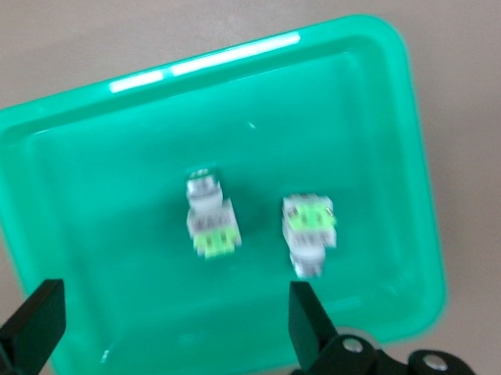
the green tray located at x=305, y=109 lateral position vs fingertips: 9.3 centimetres right
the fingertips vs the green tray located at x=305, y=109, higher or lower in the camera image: lower
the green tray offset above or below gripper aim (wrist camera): 7.9 centimetres up
